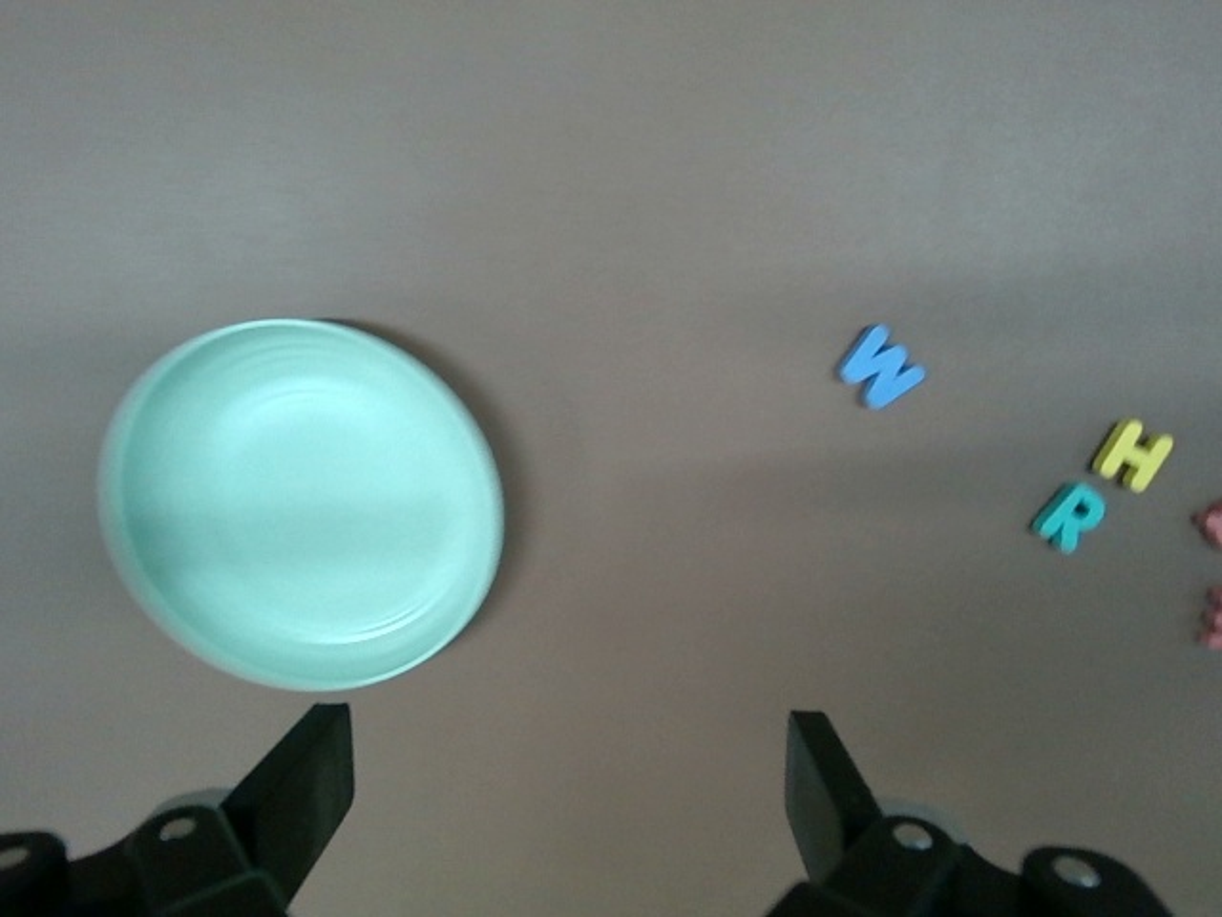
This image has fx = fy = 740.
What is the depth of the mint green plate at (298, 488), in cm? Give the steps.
Real span ≈ 19.8 cm
Opposite edges: (300, 321), (300, 688)
Span in the image = 688 − 321 = 367 px
Distance from the camera = focal length × real span ÷ span in the image = 740 × 19.8 ÷ 367 = 39.9 cm
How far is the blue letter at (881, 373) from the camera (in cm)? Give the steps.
Real span ≈ 3.8 cm
Opposite edges: (855, 343), (900, 395)
Span in the image = √((900 − 855)² + (395 − 343)²) = 69 px
Distance from the camera = focal length × real span ÷ span in the image = 740 × 3.8 ÷ 69 = 40.8 cm
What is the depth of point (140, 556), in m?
0.387
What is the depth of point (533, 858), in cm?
47.1
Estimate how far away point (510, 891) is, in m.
0.477
